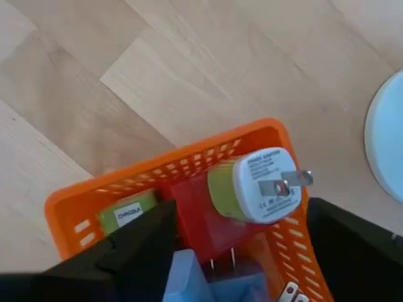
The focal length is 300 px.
(1) What is the current distance between the fingertips and the orange bin @ x=78, y=213? Round it.
Solution: 3 inches
